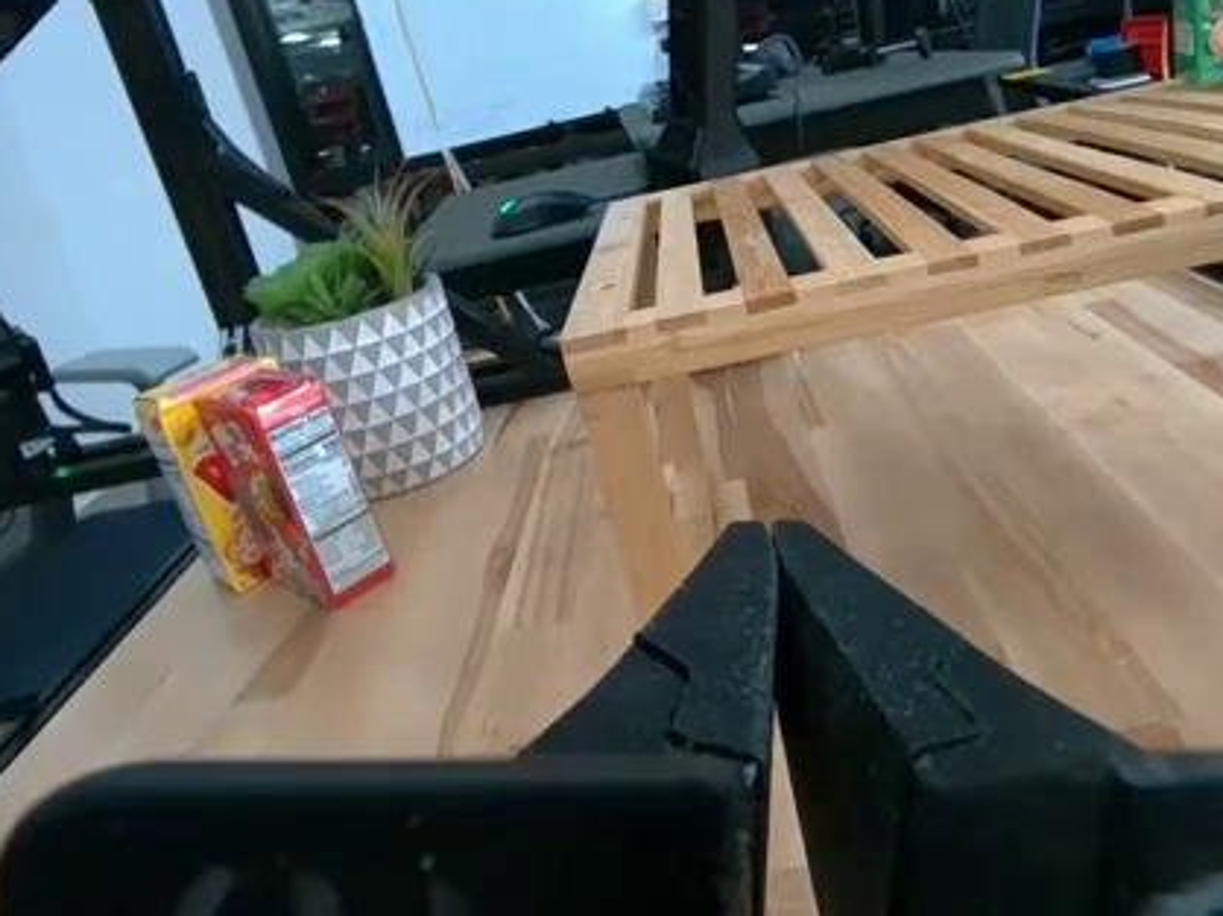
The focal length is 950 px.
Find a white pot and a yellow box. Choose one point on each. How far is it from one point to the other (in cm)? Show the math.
White pot: pixel (387, 364), depth ~ 61.3 cm
Yellow box: pixel (191, 463), depth ~ 52.9 cm
Gap in the image plane ~ 10.3 cm
Depth gap = 61.3 - 52.9 = 8.4 cm
Total distance = sqrt(gap in the image plane**2 + depth gap**2) = sqrt(10.3**2 + 8.4**2) = 13.3 cm
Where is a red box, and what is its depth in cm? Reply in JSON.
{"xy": [270, 422], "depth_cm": 48.3}
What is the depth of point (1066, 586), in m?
0.396
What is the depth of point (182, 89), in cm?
70.1
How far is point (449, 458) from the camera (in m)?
0.654
